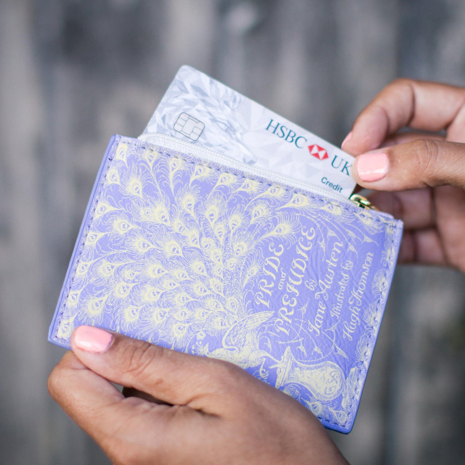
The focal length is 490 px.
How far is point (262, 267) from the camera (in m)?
0.193
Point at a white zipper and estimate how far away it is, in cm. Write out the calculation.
Pixel: (241, 166)
Opposite edges: (141, 134), (370, 209)
Span in the image = √((370 − 141)² + (209 − 134)²) = 241 px
Real span ≈ 9.7 cm
Depth = focal length × real span ÷ span in the image = 490 × 9.7 ÷ 241 = 19.7 cm
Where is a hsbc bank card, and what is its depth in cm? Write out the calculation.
Pixel: (249, 133)
Opposite edges: (165, 96), (354, 181)
Span in the image = √((354 − 165)² + (181 − 96)²) = 207 px
Real span ≈ 8.8 cm
Depth = focal length × real span ÷ span in the image = 490 × 8.8 ÷ 207 = 20.8 cm
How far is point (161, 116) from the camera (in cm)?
19.8
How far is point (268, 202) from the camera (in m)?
0.196
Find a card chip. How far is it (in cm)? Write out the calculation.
Pixel: (189, 126)
Opposite edges: (176, 119), (201, 133)
Span in the image = √((201 − 176)² + (133 − 119)²) = 29 px
Real span ≈ 1.2 cm
Depth = focal length × real span ÷ span in the image = 490 × 1.2 ÷ 29 = 20.3 cm
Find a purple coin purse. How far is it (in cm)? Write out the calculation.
Pixel: (233, 269)
Opposite edges: (85, 216), (378, 325)
Span in the image = √((378 − 85)² + (325 − 216)²) = 313 px
Real span ≈ 12.2 cm
Depth = focal length × real span ÷ span in the image = 490 × 12.2 ÷ 313 = 19.1 cm
